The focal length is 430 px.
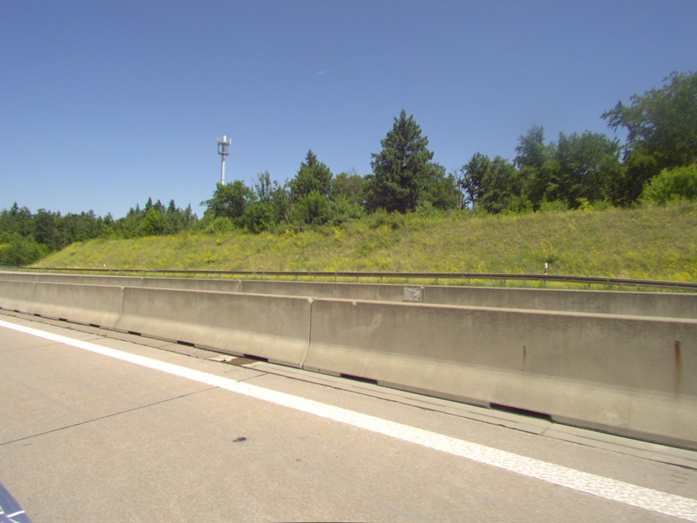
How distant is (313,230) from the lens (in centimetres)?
4951

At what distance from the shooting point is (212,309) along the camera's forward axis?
7.80 m

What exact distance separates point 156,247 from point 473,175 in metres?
54.8

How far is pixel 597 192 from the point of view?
65757mm

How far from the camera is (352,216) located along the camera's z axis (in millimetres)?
47856

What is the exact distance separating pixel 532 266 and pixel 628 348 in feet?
83.4

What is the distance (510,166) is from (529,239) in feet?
168

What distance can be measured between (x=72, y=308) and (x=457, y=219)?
32.6 m

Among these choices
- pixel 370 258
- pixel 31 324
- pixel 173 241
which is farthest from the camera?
pixel 173 241

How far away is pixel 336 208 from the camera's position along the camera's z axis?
4937cm

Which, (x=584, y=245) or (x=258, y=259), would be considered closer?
(x=584, y=245)

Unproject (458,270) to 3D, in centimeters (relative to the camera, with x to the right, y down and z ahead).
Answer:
(755, 62, 3054)

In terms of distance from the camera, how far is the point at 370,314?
18.6 feet

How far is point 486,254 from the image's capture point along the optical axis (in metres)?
31.5

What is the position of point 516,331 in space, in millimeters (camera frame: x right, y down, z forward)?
(1754, 711, 4652)

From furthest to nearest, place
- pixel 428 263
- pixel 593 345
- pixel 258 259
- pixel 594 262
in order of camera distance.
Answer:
pixel 258 259
pixel 428 263
pixel 594 262
pixel 593 345

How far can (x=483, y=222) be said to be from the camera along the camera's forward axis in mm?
35512

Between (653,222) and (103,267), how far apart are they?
67.4 metres

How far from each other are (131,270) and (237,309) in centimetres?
5723

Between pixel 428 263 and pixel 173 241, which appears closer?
pixel 428 263

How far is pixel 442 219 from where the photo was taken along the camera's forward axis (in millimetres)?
41950

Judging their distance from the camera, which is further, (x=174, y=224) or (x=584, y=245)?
(x=174, y=224)

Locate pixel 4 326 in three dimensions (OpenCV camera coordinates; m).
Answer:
(-8.84, 1.63, 10.72)
